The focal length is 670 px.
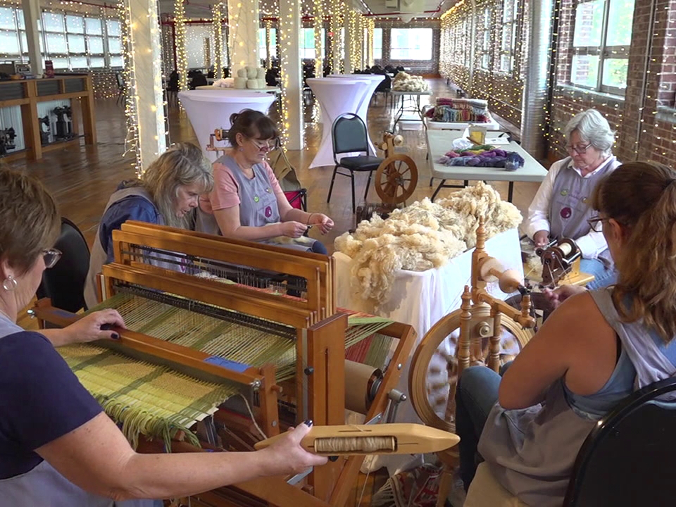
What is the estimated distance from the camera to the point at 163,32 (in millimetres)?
24425

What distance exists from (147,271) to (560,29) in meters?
8.08

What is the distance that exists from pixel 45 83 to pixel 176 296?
8.51 meters

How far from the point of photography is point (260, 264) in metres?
1.49

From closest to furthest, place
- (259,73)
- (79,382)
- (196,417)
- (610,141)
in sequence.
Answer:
(79,382)
(196,417)
(610,141)
(259,73)

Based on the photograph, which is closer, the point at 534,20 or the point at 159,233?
the point at 159,233

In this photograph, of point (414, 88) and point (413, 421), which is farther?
point (414, 88)

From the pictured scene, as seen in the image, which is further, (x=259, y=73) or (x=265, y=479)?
(x=259, y=73)

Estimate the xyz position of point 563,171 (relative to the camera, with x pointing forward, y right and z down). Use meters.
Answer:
(3.06, 1.04, -0.38)

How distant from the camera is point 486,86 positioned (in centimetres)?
1488

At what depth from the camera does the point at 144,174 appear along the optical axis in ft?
7.56

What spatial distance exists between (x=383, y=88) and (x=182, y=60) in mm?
5797

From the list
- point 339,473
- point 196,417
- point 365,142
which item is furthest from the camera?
point 365,142

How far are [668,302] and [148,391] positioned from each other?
40.3 inches

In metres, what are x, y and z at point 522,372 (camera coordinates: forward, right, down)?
(1.32, 0.37, 0.24)

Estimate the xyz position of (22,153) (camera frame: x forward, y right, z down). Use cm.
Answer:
(900, -422, -133)

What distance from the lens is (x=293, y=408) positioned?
1.54 metres

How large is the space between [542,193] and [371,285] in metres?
1.17

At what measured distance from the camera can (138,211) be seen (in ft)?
7.03

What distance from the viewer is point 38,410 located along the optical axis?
3.12 ft

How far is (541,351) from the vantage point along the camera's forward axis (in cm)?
127

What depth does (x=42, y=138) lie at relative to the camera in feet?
31.6

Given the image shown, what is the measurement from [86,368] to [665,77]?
4.93 meters
